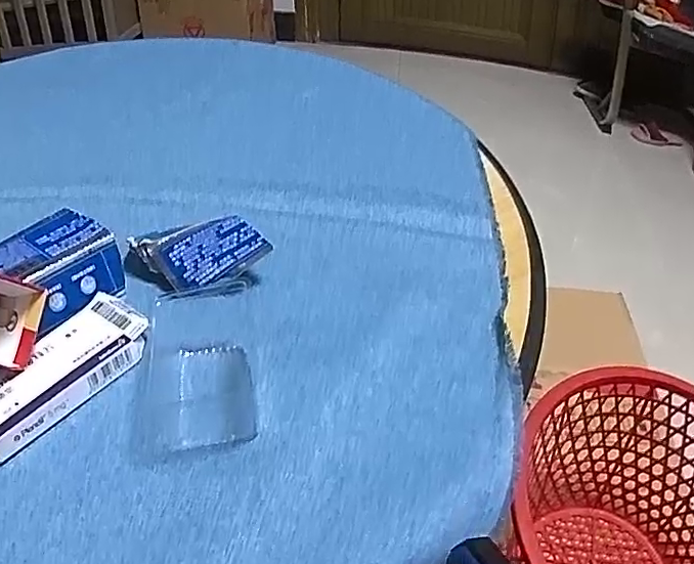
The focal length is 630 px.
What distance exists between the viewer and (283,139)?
0.566 m

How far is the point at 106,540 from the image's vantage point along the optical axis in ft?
0.828

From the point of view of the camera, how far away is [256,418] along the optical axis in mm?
316

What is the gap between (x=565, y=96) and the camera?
2378mm

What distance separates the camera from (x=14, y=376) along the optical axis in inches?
11.98

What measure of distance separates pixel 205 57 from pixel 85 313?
50.1 centimetres

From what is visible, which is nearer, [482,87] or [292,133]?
[292,133]

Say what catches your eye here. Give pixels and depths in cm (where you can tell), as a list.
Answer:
- red mesh basket [658,533]
- white-and-purple box [51,390]: 29.9 cm
- blue cloth [167,554]: 25.0 cm

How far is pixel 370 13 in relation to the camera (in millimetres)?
2602

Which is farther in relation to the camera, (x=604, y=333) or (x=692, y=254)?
(x=692, y=254)

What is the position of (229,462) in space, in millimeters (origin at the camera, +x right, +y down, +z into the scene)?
(-55, 87, 293)

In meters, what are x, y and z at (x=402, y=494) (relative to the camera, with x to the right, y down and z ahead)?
(0.029, 0.099, 0.286)

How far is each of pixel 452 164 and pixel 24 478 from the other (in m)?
0.423

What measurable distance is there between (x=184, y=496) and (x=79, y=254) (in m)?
0.171

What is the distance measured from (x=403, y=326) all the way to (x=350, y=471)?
0.360ft

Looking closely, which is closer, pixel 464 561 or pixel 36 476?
pixel 464 561

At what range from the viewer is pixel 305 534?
0.265 meters

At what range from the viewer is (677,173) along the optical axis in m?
1.974
